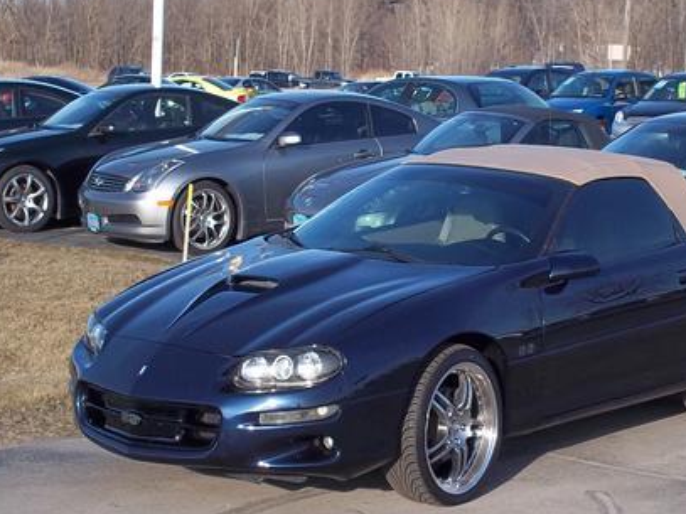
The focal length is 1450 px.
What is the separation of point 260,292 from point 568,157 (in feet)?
6.60

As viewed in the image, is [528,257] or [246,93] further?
[246,93]

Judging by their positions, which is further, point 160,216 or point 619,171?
point 160,216

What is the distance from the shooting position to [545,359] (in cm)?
670

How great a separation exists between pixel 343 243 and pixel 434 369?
1267mm

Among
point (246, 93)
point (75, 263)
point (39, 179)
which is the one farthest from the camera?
point (246, 93)

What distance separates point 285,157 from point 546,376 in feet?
27.1

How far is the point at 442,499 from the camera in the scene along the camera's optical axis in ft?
20.5

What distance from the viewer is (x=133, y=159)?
14569 mm

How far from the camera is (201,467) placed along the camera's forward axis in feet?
19.6

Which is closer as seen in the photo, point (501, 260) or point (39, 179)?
point (501, 260)

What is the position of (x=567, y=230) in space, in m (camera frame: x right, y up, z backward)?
(1.10, 0.13, -7.06)

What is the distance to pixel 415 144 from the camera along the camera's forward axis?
15278 millimetres

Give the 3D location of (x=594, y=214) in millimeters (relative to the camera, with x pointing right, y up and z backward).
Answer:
(1264, 212, -7256)

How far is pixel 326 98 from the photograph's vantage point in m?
15.2

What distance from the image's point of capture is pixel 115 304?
6.92 metres

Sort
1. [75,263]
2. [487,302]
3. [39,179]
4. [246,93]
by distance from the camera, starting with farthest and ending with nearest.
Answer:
[246,93] → [39,179] → [75,263] → [487,302]

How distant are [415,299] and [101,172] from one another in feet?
29.0

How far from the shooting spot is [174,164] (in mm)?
14204

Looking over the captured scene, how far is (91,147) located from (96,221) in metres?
2.20

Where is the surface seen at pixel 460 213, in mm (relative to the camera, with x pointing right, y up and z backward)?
(588, 219, -7217)

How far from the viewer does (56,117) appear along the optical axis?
1696 centimetres

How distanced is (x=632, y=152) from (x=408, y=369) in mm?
6427
